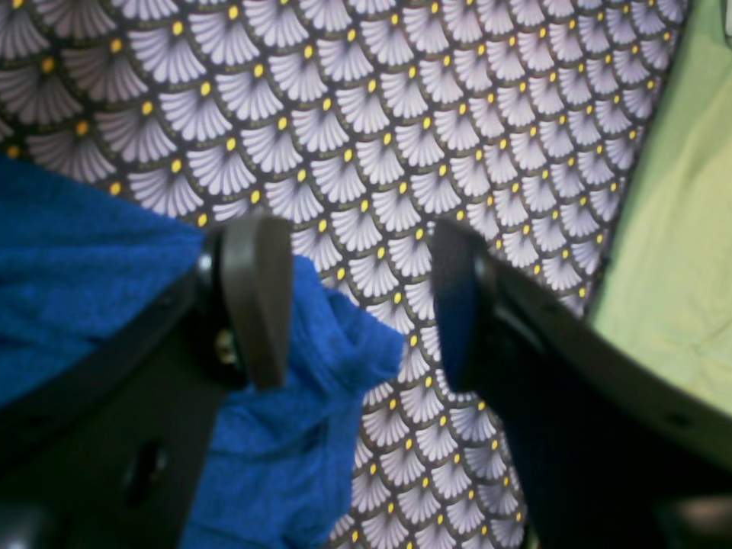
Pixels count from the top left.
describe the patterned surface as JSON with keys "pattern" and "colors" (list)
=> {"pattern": "repeating fans with small dots", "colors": ["black", "white", "yellow"]}
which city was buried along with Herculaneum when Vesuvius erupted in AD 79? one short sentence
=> Pompeii was buried in that eruption.
Please compare the surface at (409, 480) and the T-shirt at (8, 290) and say which is nearer to the camera.
=> The T-shirt at (8, 290)
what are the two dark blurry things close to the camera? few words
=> the gripper's fingers
distance camera the surface at (411, 377)
In inches, please.
=> 10.0 in
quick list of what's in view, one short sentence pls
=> A crumpled blue cloth on a fan-patterned surface, two dark gripper fingers, and a pale green area at the right.
